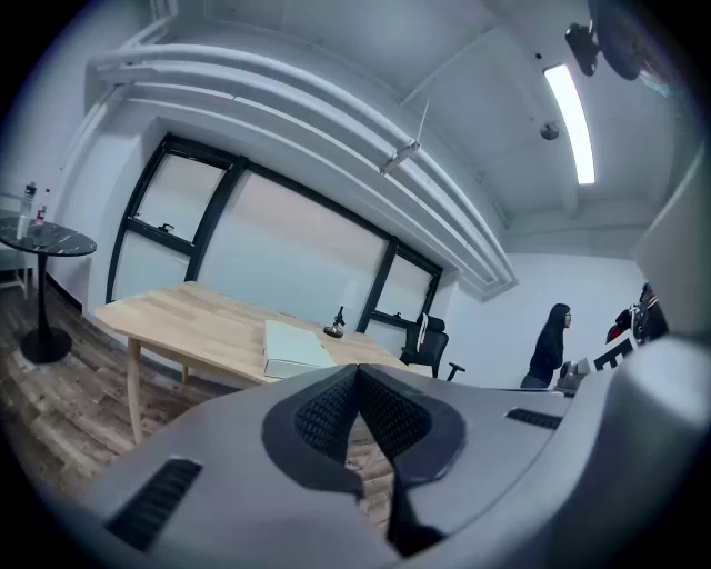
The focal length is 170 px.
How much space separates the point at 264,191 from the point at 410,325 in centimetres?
200.6

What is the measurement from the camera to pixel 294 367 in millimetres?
444

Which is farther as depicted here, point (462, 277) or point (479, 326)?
point (479, 326)

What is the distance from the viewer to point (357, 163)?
110.9cm

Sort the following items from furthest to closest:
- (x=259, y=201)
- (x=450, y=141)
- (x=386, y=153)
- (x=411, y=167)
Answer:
(x=450, y=141)
(x=259, y=201)
(x=411, y=167)
(x=386, y=153)

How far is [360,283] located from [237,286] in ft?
3.728

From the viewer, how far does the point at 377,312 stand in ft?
5.818

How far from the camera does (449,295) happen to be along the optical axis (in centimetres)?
190.5

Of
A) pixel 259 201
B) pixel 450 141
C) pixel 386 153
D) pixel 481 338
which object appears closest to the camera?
pixel 386 153

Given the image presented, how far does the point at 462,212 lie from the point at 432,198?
37.5 centimetres

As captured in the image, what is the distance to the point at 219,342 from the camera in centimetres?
44.1

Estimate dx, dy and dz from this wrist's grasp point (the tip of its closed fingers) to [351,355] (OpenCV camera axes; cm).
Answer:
(-2.9, 31.2, 72.8)

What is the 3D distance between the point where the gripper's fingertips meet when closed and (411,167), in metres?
1.388

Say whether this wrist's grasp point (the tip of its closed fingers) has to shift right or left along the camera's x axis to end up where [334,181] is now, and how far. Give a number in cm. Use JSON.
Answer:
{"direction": "left", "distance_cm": 16.7}

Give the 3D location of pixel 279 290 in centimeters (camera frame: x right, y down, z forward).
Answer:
(-66.2, 4.7, 138.4)

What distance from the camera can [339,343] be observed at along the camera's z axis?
934 millimetres

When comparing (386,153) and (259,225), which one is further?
(259,225)

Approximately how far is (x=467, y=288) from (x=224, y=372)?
255.3cm

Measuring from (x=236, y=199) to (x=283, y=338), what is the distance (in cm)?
130.5

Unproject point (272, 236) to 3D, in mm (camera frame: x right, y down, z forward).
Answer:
(-703, -418, 1311)

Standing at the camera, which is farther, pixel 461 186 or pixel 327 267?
pixel 461 186

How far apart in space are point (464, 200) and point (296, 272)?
4.908ft

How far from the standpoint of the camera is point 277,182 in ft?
4.121

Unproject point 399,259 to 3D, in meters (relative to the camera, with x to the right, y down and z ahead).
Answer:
(0.494, -0.291, 1.849)

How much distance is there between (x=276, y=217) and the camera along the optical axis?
1302mm

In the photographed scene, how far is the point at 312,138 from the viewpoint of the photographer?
944 mm

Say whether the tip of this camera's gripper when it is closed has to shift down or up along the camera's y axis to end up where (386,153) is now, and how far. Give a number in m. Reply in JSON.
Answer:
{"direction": "up", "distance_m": 0.921}
